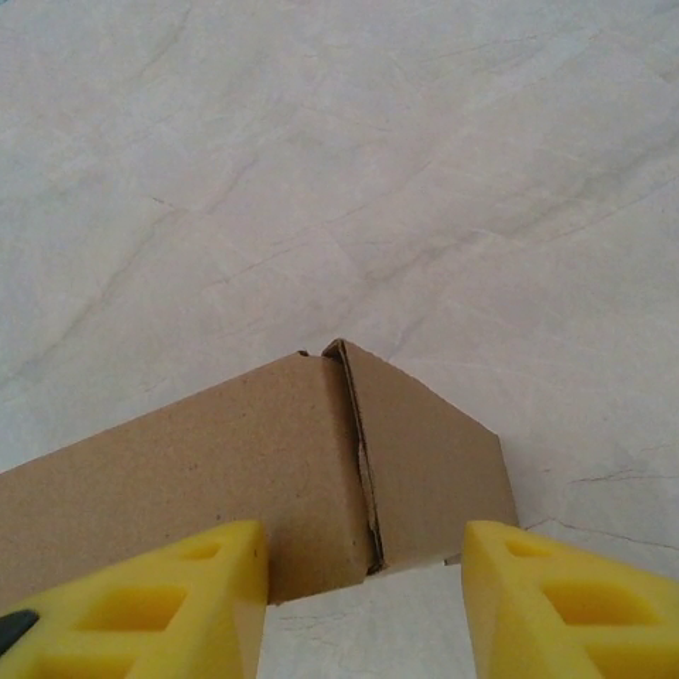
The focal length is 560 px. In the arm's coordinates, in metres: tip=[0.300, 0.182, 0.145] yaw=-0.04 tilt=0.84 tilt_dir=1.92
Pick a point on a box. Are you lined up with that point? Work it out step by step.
Box: pixel (364, 473)
Spot straight below the gripper: (364, 551)
Error right in the picture ≈ -0.001 m
Error up in the picture ≈ 0.013 m
Picture right, in the arm's axes = (cos(yaw), sin(yaw)) = (cos(-0.04), sin(-0.04)) = (0.999, -0.040)
Picture up, in the arm's axes = (-sin(yaw), cos(yaw)) = (0.040, 0.999)
Move = error right * picture right + error up * picture up = -0.001 * (0.999, -0.040) + 0.013 * (0.040, 0.999) = (0.000, 0.013) m
New position = tip + move = (0.300, 0.182) + (0.000, 0.013) = (0.300, 0.195) m
Distance to move = sqrt(0.000^2 + 0.013^2) = 0.013 m
Lined up (within 0.02 m)? 0.013 < 0.02, so yes
